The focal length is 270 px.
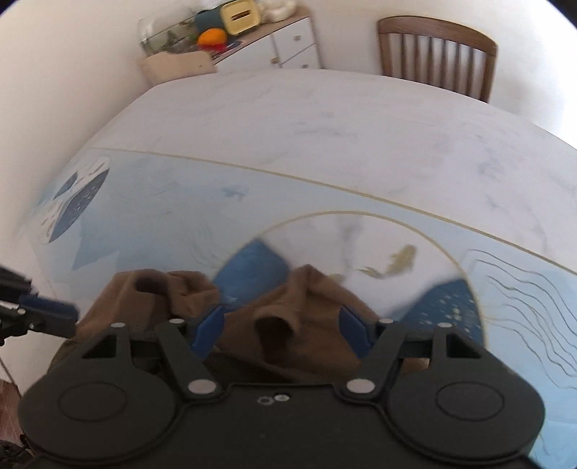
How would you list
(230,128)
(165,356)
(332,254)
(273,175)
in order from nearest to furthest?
1. (165,356)
2. (332,254)
3. (273,175)
4. (230,128)

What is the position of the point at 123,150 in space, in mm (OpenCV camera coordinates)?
(-329, -195, 462)

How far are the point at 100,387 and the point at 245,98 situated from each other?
1.609 ft

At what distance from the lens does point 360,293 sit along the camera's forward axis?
0.665ft

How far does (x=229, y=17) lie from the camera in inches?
23.88

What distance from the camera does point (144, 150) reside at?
0.428 meters

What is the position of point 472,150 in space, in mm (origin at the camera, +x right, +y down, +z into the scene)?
(230, -115, 251)

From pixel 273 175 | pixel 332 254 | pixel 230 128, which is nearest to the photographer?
pixel 332 254

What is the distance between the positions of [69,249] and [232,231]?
30.5cm

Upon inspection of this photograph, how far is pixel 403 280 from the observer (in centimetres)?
19.9

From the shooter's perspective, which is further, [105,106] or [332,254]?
[105,106]

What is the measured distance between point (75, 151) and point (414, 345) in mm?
946

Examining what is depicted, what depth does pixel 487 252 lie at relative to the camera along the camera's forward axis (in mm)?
188

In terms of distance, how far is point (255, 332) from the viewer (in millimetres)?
171

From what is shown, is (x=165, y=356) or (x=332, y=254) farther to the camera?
(x=332, y=254)

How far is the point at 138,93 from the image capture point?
0.726 m

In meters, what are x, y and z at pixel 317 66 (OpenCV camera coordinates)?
(0.150, -0.764, 0.966)

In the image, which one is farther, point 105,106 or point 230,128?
point 105,106

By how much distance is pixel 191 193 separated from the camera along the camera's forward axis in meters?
0.318

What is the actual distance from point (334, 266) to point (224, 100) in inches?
15.94

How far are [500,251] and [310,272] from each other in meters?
0.176

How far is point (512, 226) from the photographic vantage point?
0.191 meters

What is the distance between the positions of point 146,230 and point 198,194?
0.080 m
